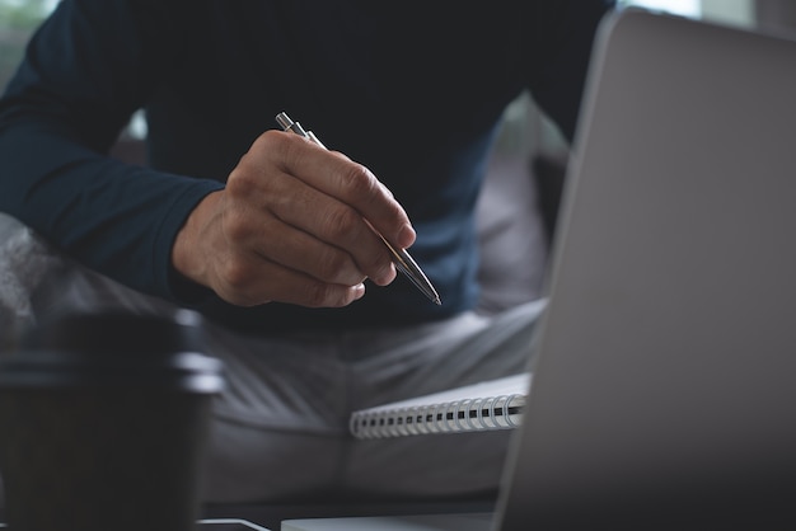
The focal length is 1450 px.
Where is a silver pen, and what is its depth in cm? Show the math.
Pixel: (396, 253)
Opposite edges: (281, 113), (439, 304)
Apparent size = √((439 - 281)² + (304 - 113)²) = 248 px
Physical size ≈ 13.4 cm
Depth = focal length × physical size / apparent size = 1450 × 13.4 / 248 = 78.3 cm
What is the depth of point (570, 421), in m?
0.598
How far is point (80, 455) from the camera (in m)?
0.556
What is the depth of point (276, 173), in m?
0.792
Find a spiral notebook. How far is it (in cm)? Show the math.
Pixel: (448, 410)
Opposite edges: (350, 427), (527, 394)
Apparent size = √((527 - 350)² + (427 - 394)²) = 180 px
Physical size ≈ 9.9 cm
Depth = focal length × physical size / apparent size = 1450 × 9.9 / 180 = 79.8 cm
